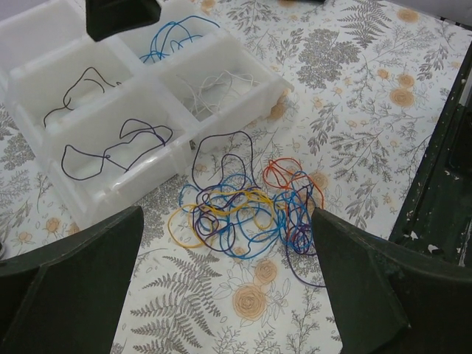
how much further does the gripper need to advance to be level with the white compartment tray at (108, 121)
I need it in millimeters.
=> 227
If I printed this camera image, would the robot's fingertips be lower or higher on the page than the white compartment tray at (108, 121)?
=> lower
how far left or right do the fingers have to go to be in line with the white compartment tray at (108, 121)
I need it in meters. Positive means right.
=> -0.164
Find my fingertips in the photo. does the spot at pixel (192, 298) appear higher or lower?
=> lower
